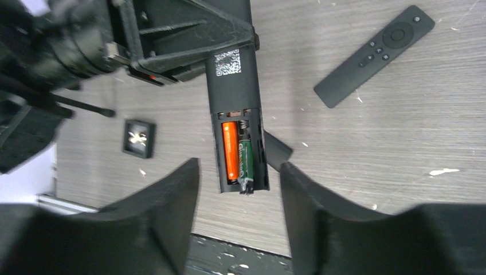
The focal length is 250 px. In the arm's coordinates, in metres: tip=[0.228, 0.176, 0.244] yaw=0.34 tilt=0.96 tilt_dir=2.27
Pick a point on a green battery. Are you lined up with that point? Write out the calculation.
Green battery: pixel (245, 177)
Spot straight below the gripper: (261, 161)
Gap right in the image ≈ -0.008 m
Gap up in the image ≈ -0.011 m
Image right, in the arm's axes = (cos(yaw), sin(yaw)) = (cos(0.34), sin(0.34)) = (0.943, 0.333)
Image up, in the arm's axes = (-sin(yaw), cos(yaw)) = (-0.333, 0.943)
Move = gap right × image right + gap up × image up = -0.008 × (0.943, 0.333) + (-0.011) × (-0.333, 0.943) = (-0.004, -0.013) m
Goal = tip + move = (0.228, 0.176) + (-0.004, -0.013) = (0.224, 0.163) m
Length of the move = √((-0.004)² + (-0.013)²) = 0.014 m
Lined up (within 0.02 m)? 0.014 < 0.02, so yes
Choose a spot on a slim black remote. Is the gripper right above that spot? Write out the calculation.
Slim black remote: pixel (412, 24)
Spot straight below the gripper: (261, 161)
Gap right in the image ≈ 0.116 m
Gap up in the image ≈ 0.152 m
Image right, in the arm's axes = (cos(yaw), sin(yaw)) = (cos(0.34), sin(0.34)) = (0.943, 0.333)
Image up, in the arm's axes = (-sin(yaw), cos(yaw)) = (-0.333, 0.943)
Move = gap right × image right + gap up × image up = 0.116 × (0.943, 0.333) + 0.152 × (-0.333, 0.943) = (0.059, 0.182) m
Goal = tip + move = (0.228, 0.176) + (0.059, 0.182) = (0.287, 0.358) m
Length of the move = √(0.059² + 0.182²) = 0.191 m
Lined up (within 0.02 m)? 0.191 ≥ 0.02, so no
